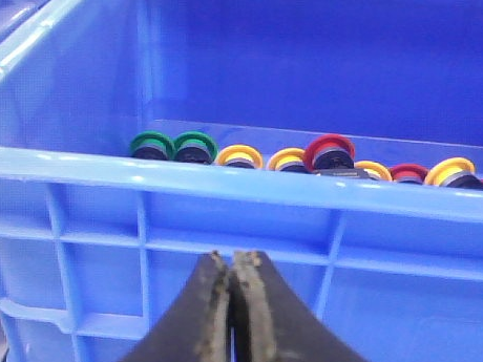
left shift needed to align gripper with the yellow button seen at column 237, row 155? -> nope
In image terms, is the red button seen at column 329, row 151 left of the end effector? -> nope
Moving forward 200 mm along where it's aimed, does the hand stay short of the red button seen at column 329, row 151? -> yep
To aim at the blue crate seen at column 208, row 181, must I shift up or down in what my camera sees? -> up
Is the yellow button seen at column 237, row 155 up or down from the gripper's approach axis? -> down
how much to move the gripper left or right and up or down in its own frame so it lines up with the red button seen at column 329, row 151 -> right 78 mm; down 48 mm
